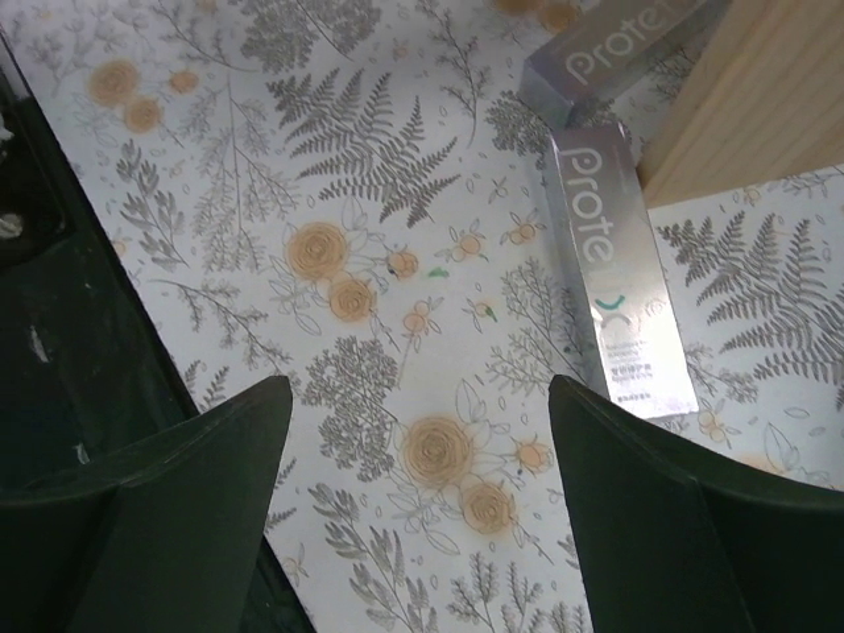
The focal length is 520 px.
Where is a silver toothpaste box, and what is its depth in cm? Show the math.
Pixel: (602, 224)
Endpoints: (570, 285), (659, 262)
Apparent span = sqrt((659 - 570)^2 + (285 - 262)^2) = 92 px
Physical span ≈ 4.8 cm
Depth = focal length * physical span / apparent span = 520 * 4.8 / 92 = 27.1 cm
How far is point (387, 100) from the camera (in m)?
0.358
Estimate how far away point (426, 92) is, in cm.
35.7
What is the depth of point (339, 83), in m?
0.365
